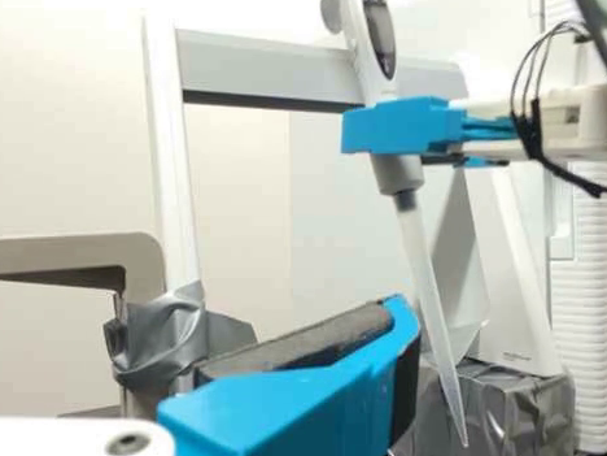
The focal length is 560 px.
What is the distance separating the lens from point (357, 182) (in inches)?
25.26

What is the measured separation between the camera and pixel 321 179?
69.2 cm

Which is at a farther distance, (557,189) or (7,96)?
(7,96)

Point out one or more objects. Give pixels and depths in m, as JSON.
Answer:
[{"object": "pipette", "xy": [374, 55], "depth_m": 0.419}]

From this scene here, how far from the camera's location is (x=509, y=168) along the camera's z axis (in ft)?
1.556

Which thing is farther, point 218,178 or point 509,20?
point 218,178

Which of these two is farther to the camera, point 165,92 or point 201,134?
point 201,134

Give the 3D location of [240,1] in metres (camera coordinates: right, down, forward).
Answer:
(-0.110, -0.401, 1.024)

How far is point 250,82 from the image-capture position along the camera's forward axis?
415mm

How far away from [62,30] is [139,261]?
0.721 m

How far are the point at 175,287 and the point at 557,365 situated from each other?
0.959 feet

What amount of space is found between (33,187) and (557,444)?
0.795m

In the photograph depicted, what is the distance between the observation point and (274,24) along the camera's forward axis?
3.433ft

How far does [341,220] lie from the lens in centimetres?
66.4

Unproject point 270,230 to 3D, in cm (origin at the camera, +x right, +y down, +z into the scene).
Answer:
(-6.2, 0.5, 107.6)

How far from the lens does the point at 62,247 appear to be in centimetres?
32.4

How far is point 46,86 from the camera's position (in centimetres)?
90.8

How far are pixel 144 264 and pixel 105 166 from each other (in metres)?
0.645
